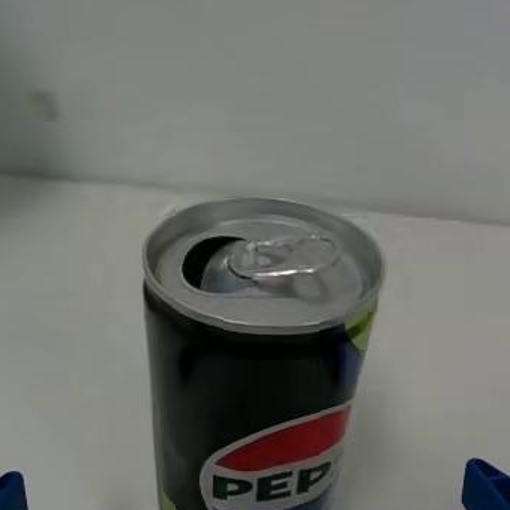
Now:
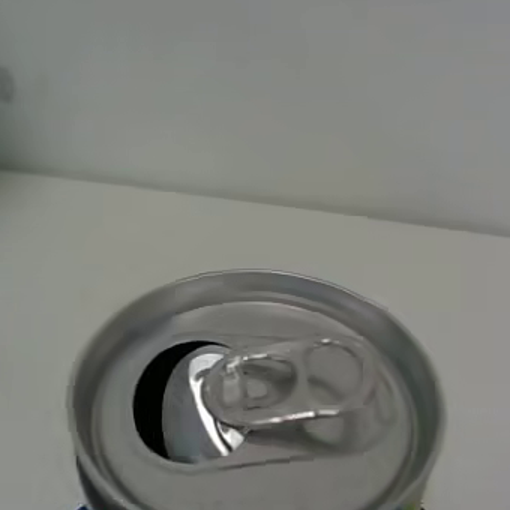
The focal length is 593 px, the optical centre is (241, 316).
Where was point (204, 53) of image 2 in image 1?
[218, 70]
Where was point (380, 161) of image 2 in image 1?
[374, 159]
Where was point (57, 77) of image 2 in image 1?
[94, 96]
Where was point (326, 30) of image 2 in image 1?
[320, 47]
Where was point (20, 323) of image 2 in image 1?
[63, 295]
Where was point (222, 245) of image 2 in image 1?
hidden
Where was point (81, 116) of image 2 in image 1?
[115, 129]
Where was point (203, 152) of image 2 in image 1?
[219, 157]
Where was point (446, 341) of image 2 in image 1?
[430, 306]
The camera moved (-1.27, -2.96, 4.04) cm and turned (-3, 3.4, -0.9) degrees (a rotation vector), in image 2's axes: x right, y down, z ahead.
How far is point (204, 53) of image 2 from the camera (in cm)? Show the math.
In image 1: (218, 70)
Lens distortion: small
Corrected for the turn = (218, 70) rotated by (3, -3.4, 0.9) degrees = (186, 31)
Shift in y = 31 - 53 = -22 px
Pixels from centre = 31 - 316 = -285 px
Depth = (focal length × move down - pixels from centre × move ahead) / shift = (593 × (-2.96) - (-285) × 4.04) / (-22) = (-1755.28 - (-1151.4)) / (-22) = -603.88 / (-22) = 27.4 cm
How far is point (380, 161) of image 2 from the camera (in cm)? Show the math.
In image 1: (374, 159)
Lens distortion: small
Corrected for the turn = (374, 159) rotated by (3, -3.4, 0.9) degrees = (342, 129)
Shift in x = 342 - 380 = -38 px
Pixels from centre = 342 - 241 = 101 px
Depth = (focal length × move right - pixels from centre × move ahead) / shift = (593 × (-1.27) - 101 × 4.04) / (-38) = (-753.11 - 408.04) / (-38) = -1161.15 / (-38) = 30.6 cm
